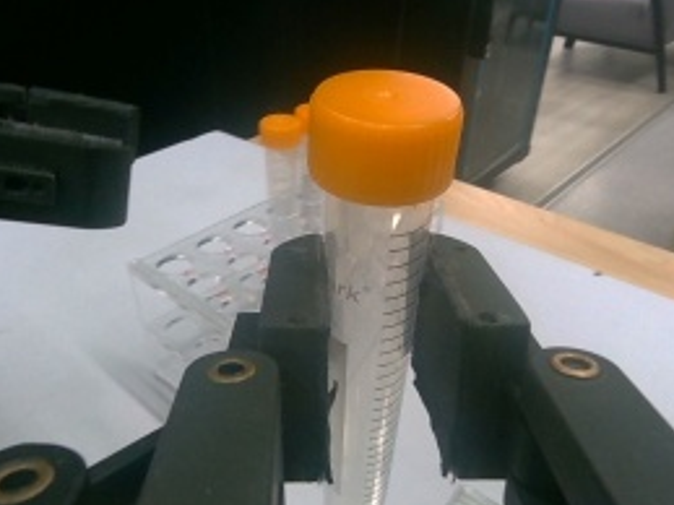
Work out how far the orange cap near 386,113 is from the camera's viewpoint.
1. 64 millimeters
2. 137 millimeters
1.

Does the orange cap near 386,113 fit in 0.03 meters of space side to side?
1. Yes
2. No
1.

